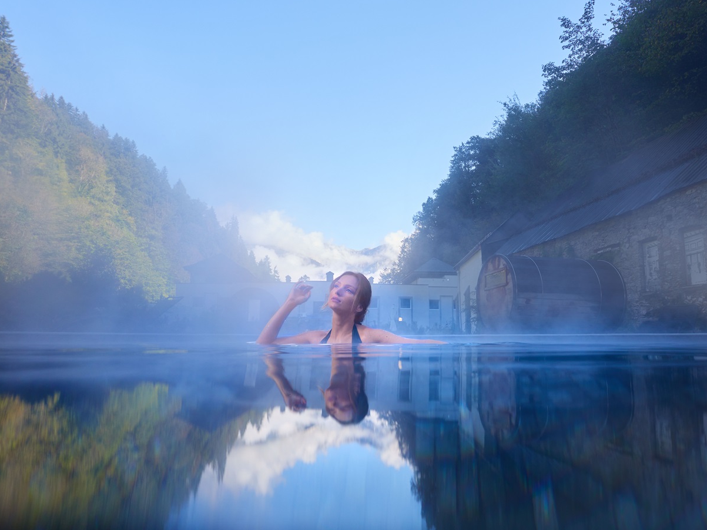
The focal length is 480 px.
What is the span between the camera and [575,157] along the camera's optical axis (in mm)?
21774

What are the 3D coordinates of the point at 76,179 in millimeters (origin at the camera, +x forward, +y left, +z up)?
(35174, 19367, 6033)

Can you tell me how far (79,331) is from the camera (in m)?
24.0

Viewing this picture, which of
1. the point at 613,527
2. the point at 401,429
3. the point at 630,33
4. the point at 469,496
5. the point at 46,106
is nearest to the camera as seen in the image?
the point at 613,527

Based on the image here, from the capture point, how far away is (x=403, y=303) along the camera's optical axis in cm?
3262

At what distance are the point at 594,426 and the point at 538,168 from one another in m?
28.9

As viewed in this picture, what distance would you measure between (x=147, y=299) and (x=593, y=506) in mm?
34733

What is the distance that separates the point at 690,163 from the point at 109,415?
14238mm

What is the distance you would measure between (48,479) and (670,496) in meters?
0.68

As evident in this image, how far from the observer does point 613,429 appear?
741 mm

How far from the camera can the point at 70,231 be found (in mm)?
27862

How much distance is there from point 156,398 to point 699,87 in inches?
822

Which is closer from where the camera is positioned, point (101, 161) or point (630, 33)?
point (630, 33)

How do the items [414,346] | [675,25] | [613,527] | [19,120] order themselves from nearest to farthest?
[613,527] → [414,346] → [675,25] → [19,120]

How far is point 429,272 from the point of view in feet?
118

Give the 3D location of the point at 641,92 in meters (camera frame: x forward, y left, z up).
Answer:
(18.93, -11.87, 7.10)

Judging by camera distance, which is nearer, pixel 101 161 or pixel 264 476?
pixel 264 476

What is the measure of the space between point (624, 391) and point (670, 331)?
39.0 feet

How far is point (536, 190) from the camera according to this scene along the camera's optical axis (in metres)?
27.3

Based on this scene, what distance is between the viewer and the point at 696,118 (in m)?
14.8

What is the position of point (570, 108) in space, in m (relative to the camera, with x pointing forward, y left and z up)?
(21.71, -10.15, 7.28)

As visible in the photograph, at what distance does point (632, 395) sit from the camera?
3.57 feet

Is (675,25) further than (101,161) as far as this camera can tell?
No
